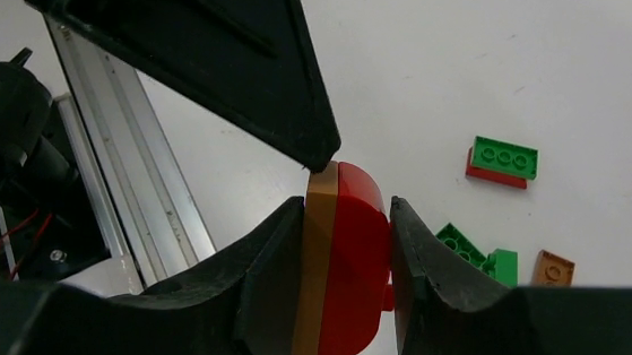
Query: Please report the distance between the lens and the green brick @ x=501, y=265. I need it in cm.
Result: Approximately 38.2 centimeters.
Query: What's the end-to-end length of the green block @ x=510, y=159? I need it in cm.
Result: Approximately 6.4 centimeters.
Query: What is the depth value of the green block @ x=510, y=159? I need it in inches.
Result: Approximately 17.3 inches.
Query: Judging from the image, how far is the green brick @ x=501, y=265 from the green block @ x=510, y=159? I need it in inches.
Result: Approximately 4.3 inches.
